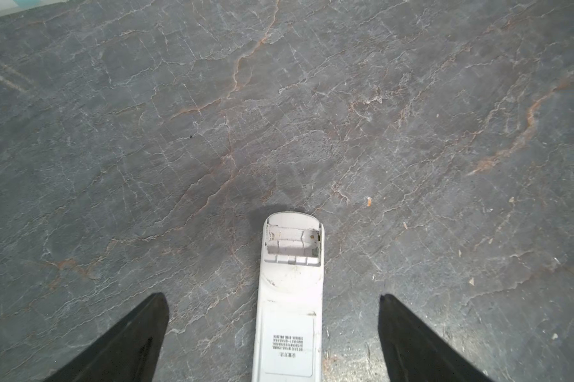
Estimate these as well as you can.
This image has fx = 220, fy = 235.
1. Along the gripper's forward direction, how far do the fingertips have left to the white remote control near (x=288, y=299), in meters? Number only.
0.061
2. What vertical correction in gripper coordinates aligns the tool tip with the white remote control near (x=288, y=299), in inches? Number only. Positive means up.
-2.9
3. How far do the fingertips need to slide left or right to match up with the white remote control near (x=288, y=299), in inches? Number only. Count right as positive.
0.7
